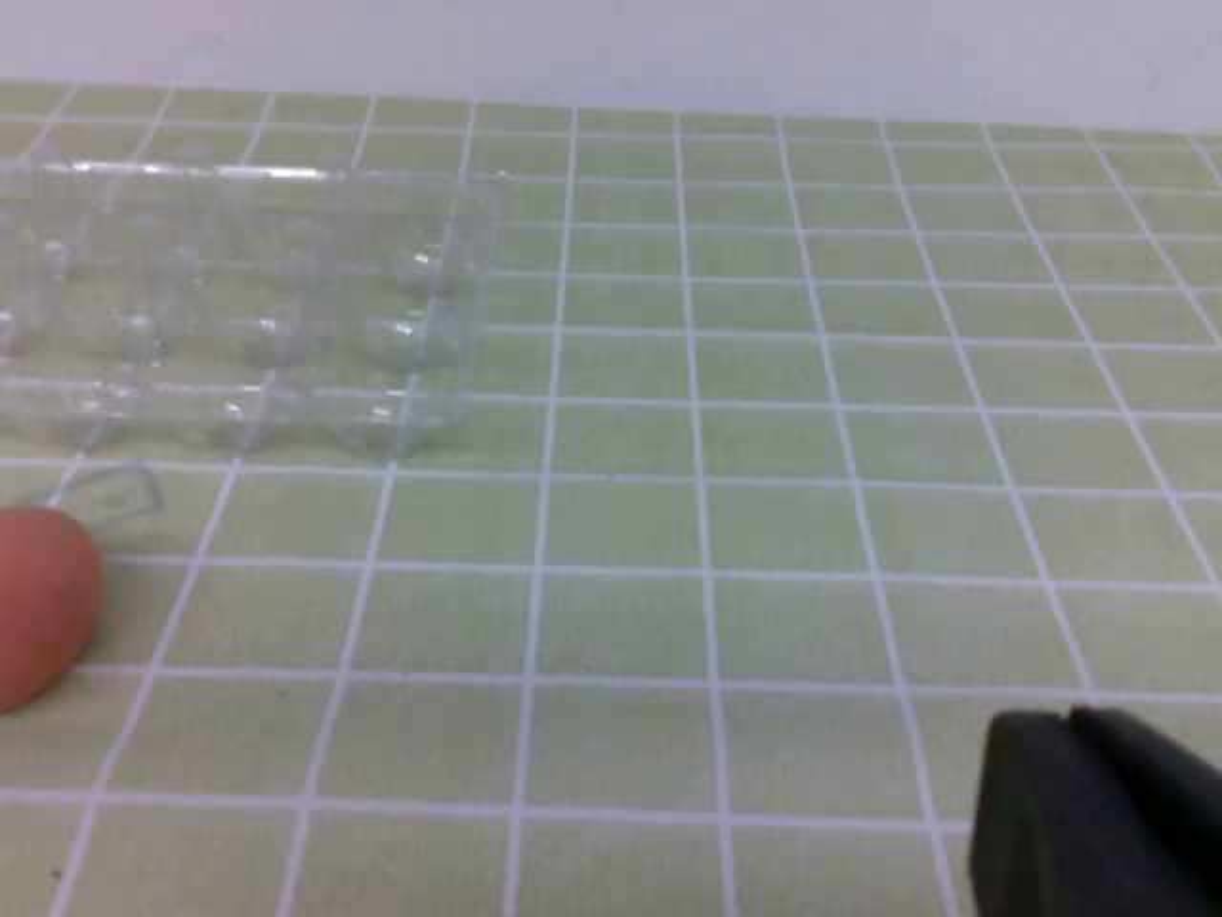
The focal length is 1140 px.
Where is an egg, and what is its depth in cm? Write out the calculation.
Pixel: (39, 602)
Edge pixels: (52, 511), (52, 682)
Size in pixels = 682 - 511 = 171 px
Physical size ≈ 4.1 cm
Distance = focal length × physical size / size in pixels = 1140 × 4.1 / 171 = 27.3 cm
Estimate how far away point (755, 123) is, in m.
0.515
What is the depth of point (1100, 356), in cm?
40.0
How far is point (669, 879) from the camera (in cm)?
25.4
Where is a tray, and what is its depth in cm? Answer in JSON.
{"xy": [231, 308], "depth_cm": 40.0}
